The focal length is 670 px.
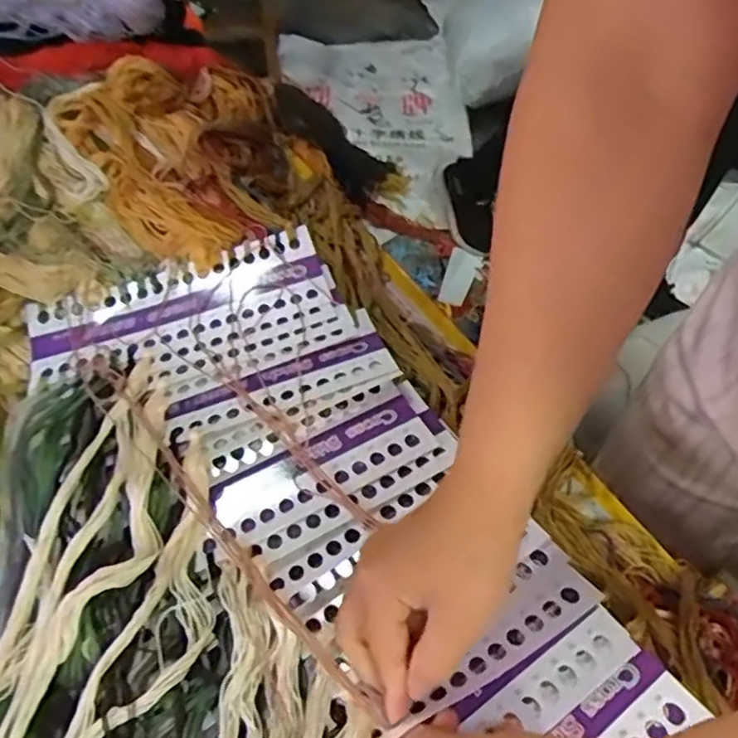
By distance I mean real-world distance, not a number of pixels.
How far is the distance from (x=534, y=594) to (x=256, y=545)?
0.558 ft

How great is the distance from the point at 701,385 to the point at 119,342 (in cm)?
43.7

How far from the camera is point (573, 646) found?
0.385m

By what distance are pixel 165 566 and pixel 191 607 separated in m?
0.037

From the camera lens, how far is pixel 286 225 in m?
0.573

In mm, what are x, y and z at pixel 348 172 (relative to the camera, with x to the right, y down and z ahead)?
(-48, -461, 1564)

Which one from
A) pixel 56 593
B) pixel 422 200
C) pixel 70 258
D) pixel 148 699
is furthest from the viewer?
pixel 422 200

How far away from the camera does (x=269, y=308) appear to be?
535 millimetres

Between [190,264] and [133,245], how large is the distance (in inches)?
2.26

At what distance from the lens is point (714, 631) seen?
16.32 inches

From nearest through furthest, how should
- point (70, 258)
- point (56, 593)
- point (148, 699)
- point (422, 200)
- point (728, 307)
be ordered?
point (148, 699), point (56, 593), point (728, 307), point (70, 258), point (422, 200)

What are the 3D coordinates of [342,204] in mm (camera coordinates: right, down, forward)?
(-26, -165, 670)

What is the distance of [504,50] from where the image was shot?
5.605 ft

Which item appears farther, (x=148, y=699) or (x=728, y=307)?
(x=728, y=307)

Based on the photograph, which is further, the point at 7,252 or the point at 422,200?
the point at 422,200

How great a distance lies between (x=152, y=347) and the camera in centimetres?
52.5

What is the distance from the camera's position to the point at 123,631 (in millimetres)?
382

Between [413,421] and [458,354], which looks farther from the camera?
[458,354]

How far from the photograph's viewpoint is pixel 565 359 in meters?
0.329

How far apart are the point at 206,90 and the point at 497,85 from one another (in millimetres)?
1203

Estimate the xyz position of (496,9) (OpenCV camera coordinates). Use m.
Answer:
(0.345, -0.976, 1.811)

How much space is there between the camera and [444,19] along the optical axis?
1998 mm

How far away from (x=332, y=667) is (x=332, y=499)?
0.100m
